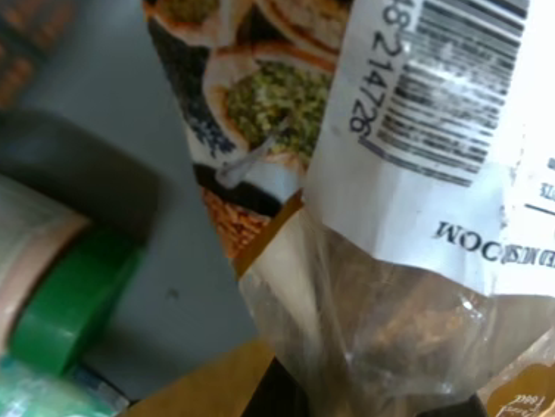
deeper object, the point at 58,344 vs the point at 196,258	The point at 196,258.
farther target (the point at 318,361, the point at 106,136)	The point at 106,136.
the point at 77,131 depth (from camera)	271 mm.
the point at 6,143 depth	259 mm.
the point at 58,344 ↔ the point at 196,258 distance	82 mm.
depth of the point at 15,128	258 mm.
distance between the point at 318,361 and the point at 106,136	231 mm.
